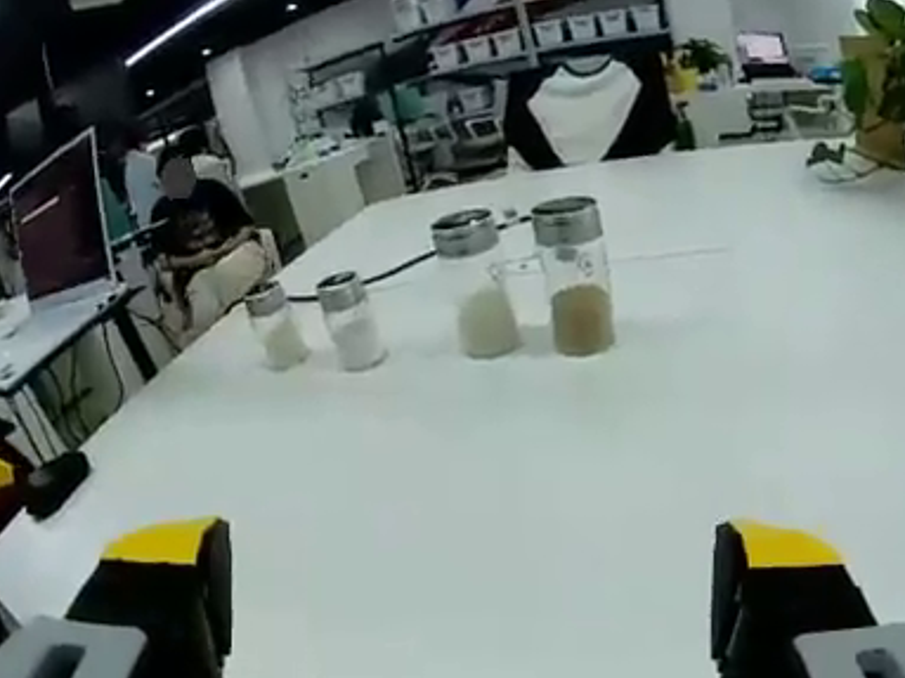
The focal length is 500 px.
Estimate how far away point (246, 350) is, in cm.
59.0
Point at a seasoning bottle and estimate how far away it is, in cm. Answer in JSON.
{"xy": [343, 296], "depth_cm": 44.7}
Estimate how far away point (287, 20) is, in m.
4.827
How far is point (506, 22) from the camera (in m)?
4.594
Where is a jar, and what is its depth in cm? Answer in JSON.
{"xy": [568, 225], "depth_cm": 37.0}
